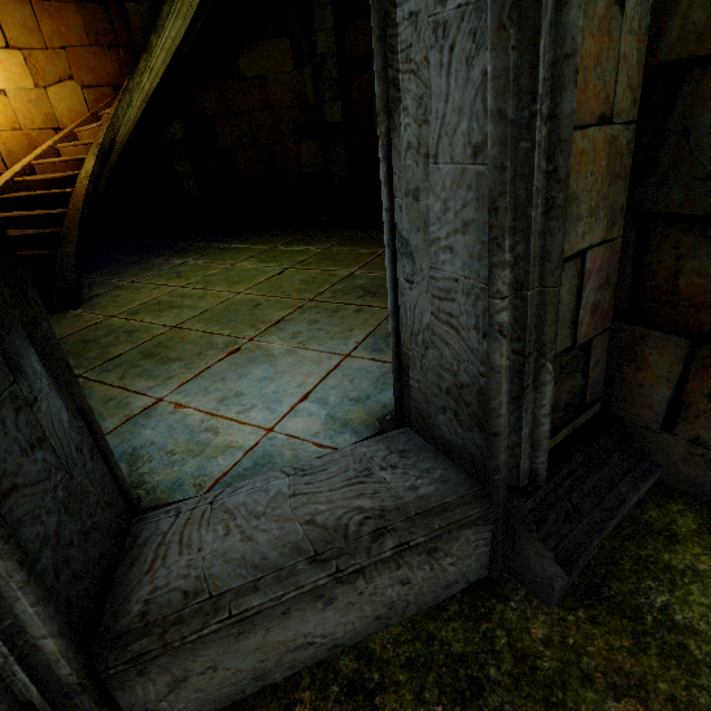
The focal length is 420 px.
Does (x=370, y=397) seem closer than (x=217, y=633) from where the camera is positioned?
No

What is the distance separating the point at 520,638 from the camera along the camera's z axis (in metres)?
1.76

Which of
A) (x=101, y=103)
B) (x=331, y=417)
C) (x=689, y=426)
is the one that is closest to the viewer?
(x=689, y=426)

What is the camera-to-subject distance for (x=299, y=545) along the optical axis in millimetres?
1719

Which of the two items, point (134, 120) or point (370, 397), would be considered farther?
point (134, 120)

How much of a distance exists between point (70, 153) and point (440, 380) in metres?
8.33

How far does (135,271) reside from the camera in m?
7.09

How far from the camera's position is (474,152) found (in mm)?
1353

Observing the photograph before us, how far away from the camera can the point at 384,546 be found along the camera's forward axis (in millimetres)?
1695

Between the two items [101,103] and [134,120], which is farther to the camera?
[101,103]

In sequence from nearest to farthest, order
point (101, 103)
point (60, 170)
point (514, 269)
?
point (514, 269), point (60, 170), point (101, 103)

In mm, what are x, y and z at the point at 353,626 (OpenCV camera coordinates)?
(-8, 1178, 1799)

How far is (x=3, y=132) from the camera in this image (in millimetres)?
7137

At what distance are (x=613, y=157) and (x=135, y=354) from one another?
13.6ft

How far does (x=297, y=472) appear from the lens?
209cm

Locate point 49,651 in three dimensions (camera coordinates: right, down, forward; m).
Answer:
(-0.92, 0.89, 1.24)

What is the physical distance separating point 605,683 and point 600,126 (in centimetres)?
210

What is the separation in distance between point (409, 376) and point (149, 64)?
677 cm

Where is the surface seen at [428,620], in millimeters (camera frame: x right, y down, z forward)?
(340, 1230, 1914)

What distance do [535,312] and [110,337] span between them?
4.56 meters

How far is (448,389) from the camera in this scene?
189cm

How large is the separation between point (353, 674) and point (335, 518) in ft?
2.14

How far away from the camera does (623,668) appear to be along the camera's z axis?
1.59 m
